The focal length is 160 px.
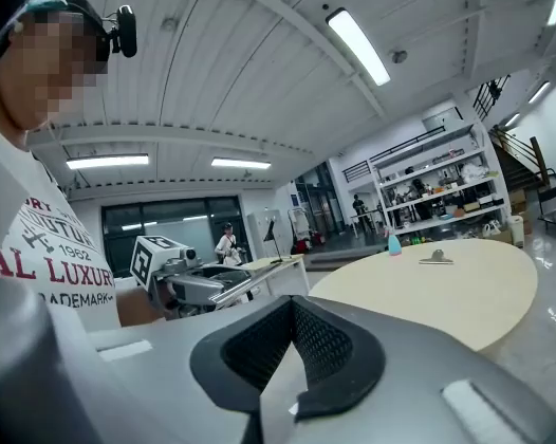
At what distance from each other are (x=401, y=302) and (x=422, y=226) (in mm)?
2295

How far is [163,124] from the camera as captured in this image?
66.26 inches

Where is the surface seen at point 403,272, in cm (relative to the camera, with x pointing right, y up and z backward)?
(58.0, -24.6, -60.8)

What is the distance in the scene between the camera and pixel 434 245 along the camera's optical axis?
70.5 cm

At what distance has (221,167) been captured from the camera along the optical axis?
10.956ft

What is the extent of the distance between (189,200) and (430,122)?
9.183m

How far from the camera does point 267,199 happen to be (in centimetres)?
473.4

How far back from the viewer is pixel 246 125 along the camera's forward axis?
2.224 metres

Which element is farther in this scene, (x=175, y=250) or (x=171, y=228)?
(x=171, y=228)

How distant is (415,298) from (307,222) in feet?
15.601

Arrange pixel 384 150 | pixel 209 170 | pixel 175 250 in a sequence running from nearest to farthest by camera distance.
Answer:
pixel 175 250 → pixel 209 170 → pixel 384 150

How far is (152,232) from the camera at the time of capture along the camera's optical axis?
3.292 metres

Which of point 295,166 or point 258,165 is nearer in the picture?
point 258,165

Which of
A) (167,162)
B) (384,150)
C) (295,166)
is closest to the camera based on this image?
(167,162)

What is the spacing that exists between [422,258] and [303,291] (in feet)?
7.456

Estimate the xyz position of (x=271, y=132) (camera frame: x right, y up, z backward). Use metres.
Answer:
(-0.140, 1.545, -2.537)

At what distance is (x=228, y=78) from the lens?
1351 mm

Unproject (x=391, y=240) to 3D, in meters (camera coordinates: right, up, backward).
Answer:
(0.728, -0.129, -0.884)

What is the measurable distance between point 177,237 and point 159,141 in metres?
2.485

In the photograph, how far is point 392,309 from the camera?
0.405 metres

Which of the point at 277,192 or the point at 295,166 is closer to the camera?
the point at 295,166

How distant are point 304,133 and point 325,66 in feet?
4.730

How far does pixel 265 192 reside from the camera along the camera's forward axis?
4719 mm
